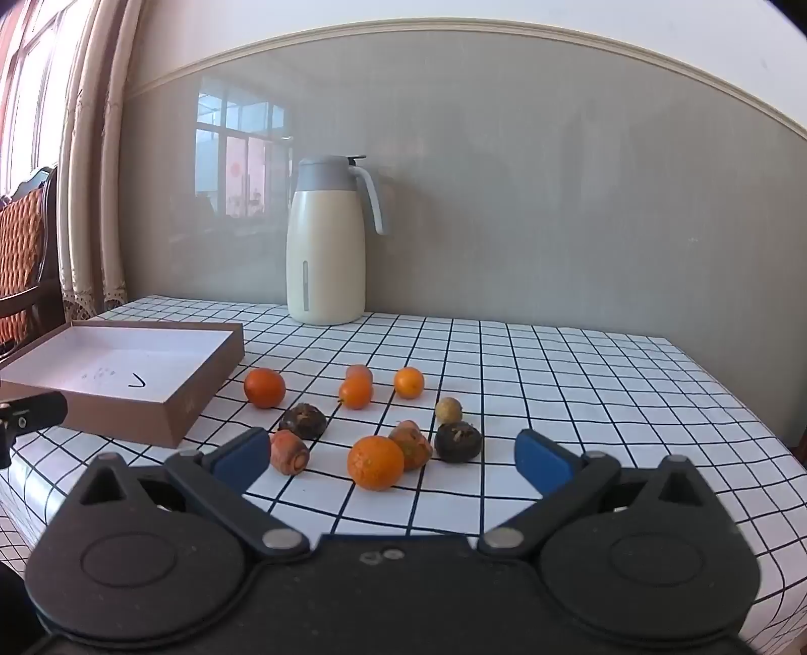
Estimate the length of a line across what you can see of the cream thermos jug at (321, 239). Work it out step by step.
Real size ≈ 12.6 cm
Opposite edges: (287, 236), (364, 243)
Size in pixels = √((364 - 287)² + (243 - 236)²) = 77 px
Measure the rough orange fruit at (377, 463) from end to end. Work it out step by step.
Real size ≈ 4.0 cm
Opposite edges: (347, 463), (404, 463)
Size in pixels = 404 - 347 = 57 px
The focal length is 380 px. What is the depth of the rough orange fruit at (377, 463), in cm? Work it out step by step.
Depth = focal length · real size / size in pixels = 380 · 4.0 / 57 = 26.7 cm
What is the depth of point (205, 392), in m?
0.35
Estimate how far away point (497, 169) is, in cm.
58.4
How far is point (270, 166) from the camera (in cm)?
65.5
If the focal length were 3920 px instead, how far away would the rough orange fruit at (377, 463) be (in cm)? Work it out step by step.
Depth = focal length · real size / size in pixels = 3920 · 4.0 / 57 = 275.1 cm
